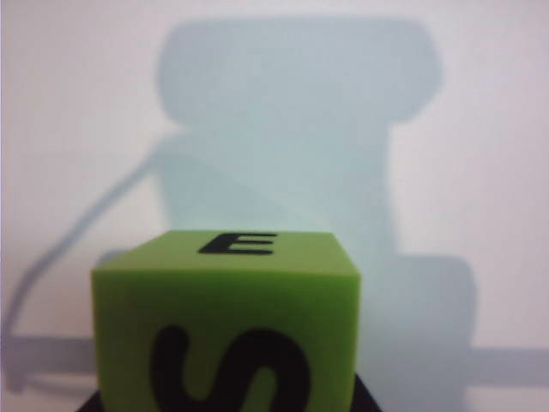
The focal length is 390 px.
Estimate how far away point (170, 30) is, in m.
0.12
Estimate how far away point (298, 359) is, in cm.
7.6
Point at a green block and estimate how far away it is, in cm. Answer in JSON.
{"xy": [235, 322], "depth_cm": 7.5}
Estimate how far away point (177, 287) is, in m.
0.07
